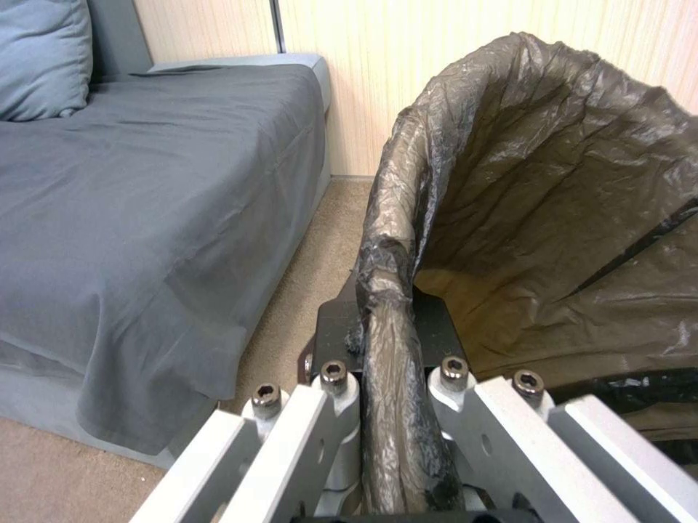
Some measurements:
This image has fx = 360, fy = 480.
> Need depth of the trash bin at [553, 217] from the camera. Answer in m. Roughly is fine.
0.19
> depth of the sofa bed at [146, 203]
Answer in m. Roughly is fine.
0.47
> So how far away from us is the spot at [235, 245] in this picture? Answer in m. Roughly is fine.
0.52
> How much deeper does the spot at [186, 54] sit in the image than the spot at [150, 314]? Answer in m. Roughly is fine.
0.59
> Which object, the spot at [398, 308] or the spot at [569, 386], has more distance to the camera?
spot at [569, 386]
